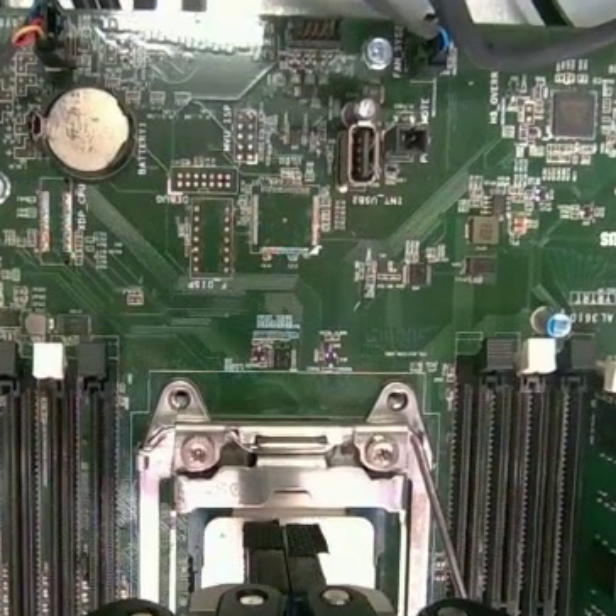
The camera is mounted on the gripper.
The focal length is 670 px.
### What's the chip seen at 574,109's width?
Maybe 1.1 cm.

